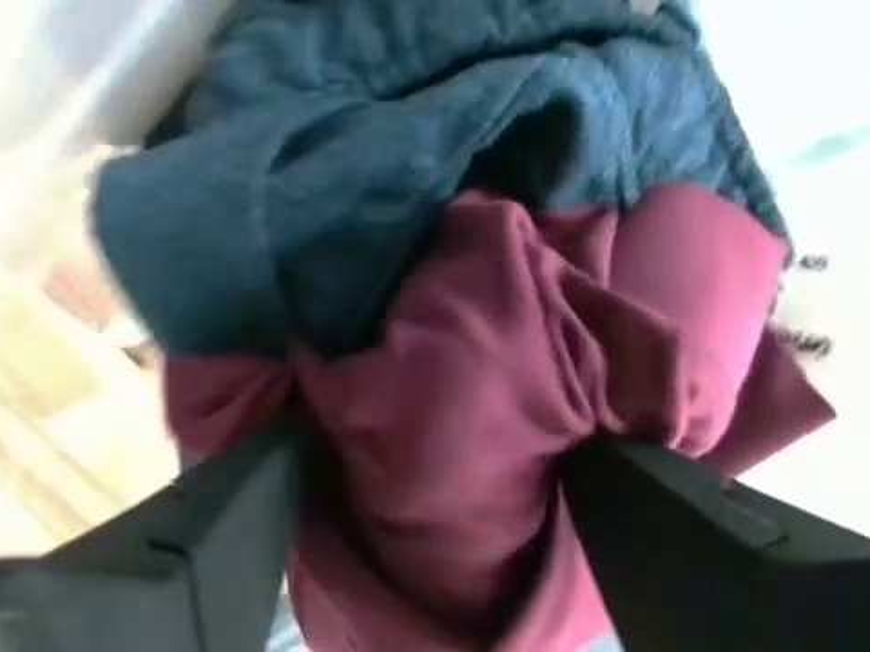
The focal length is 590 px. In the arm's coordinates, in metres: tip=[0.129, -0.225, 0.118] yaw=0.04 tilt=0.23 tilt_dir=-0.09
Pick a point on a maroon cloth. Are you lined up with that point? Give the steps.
Maroon cloth: pixel (517, 364)
Going straight down, the gripper lands at: (437, 429)
Offset right in the image ≈ 0.006 m
Offset up in the image ≈ 0.021 m
Image right, in the arm's axes = (cos(yaw), sin(yaw)) = (cos(0.04), sin(0.04)) = (0.999, 0.040)
Image up, in the arm's axes = (-sin(yaw), cos(yaw)) = (-0.040, 0.999)
Move = offset right · image right + offset up · image up = 0.006 · (0.999, 0.040) + 0.021 · (-0.040, 0.999) = (0.005, 0.021) m
Goal = tip + move = (0.129, -0.225) + (0.005, 0.021) = (0.134, -0.204) m
Length of the move = √(0.005² + 0.021²) = 0.022 m
Lined up (within 0.02 m)? 0.022 ≥ 0.02, so no
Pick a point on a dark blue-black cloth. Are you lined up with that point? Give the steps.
Dark blue-black cloth: pixel (338, 165)
Going straight down, the gripper lands at: (437, 429)
Offset right in the image ≈ -0.016 m
Offset up in the image ≈ 0.047 m
Image right, in the arm's axes = (cos(yaw), sin(yaw)) = (cos(0.04), sin(0.04)) = (0.999, 0.040)
Image up, in the arm's axes = (-sin(yaw), cos(yaw)) = (-0.040, 0.999)
Move = offset right · image right + offset up · image up = -0.016 · (0.999, 0.040) + 0.047 · (-0.040, 0.999) = (-0.018, 0.046) m
Goal = tip + move = (0.129, -0.225) + (-0.018, 0.046) = (0.111, -0.179) m
Length of the move = √((-0.018)² + 0.046²) = 0.049 m
Lined up (within 0.02 m)? 0.049 ≥ 0.02, so no
